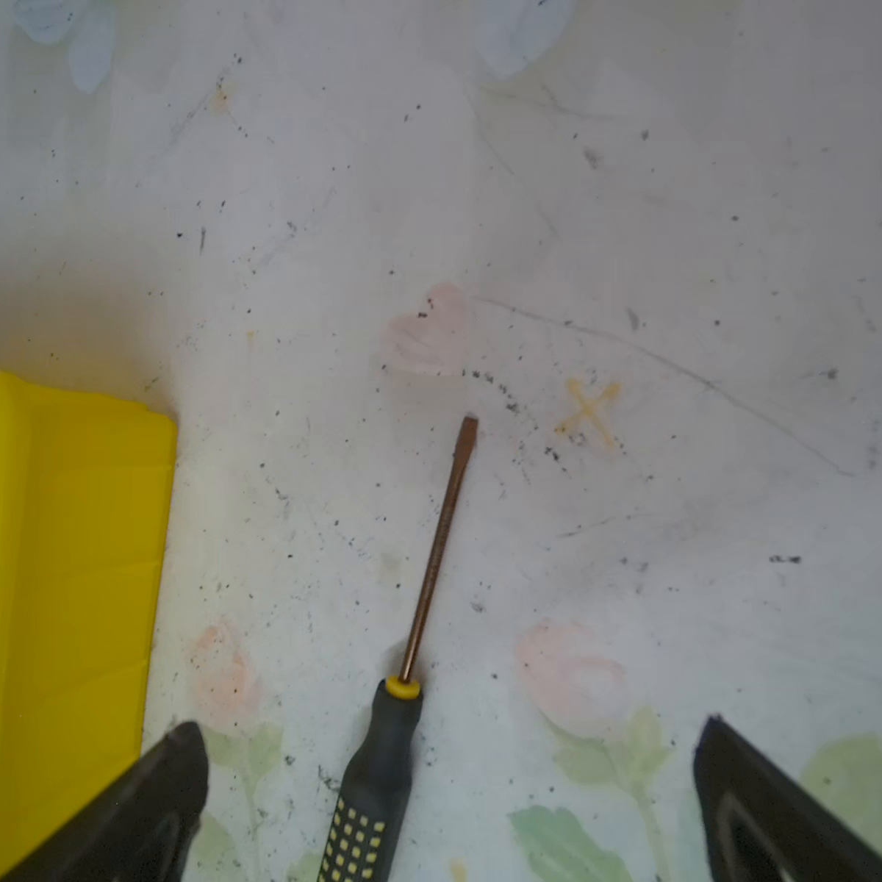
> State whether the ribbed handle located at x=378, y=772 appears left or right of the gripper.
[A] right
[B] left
B
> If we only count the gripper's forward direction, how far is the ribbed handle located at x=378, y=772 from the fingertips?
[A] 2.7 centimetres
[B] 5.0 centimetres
B
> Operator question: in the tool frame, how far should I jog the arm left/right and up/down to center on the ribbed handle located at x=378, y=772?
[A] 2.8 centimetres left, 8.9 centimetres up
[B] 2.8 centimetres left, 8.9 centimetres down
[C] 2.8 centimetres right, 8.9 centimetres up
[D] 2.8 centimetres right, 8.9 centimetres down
B
